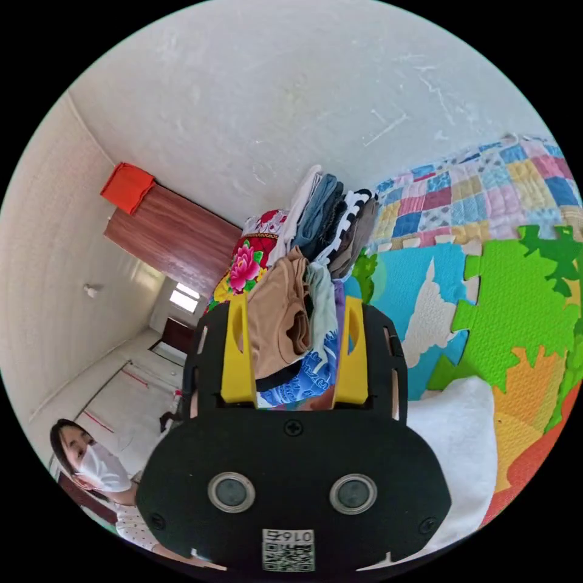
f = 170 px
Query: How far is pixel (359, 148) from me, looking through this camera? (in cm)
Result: Around 44.3cm.
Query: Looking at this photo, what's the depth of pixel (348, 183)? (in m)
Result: That's 0.622m.
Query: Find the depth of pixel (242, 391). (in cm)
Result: I'd estimate 6.1cm.
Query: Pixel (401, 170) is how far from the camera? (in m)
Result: About 0.446m.
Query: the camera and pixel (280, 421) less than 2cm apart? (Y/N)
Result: N.
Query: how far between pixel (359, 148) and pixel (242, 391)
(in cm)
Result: I get 72.4cm.
